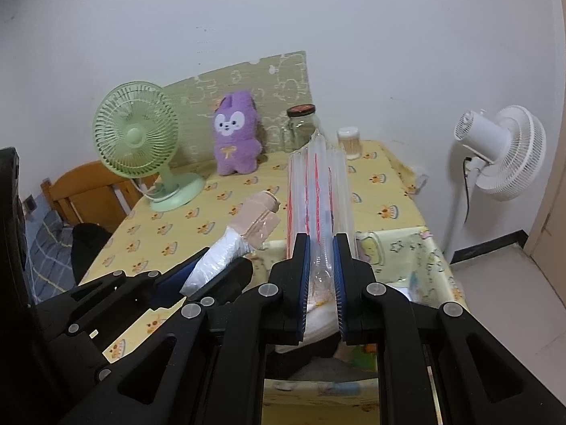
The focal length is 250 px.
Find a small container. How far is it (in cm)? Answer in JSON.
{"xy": [302, 120], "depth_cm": 58.6}
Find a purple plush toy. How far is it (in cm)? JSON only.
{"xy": [237, 149], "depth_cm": 61.5}
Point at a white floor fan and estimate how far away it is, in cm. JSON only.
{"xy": [508, 144], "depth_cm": 53.3}
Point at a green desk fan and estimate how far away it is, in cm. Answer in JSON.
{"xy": [135, 120], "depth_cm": 39.9}
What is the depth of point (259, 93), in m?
0.66
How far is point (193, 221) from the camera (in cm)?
48.2
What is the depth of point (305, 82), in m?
0.65
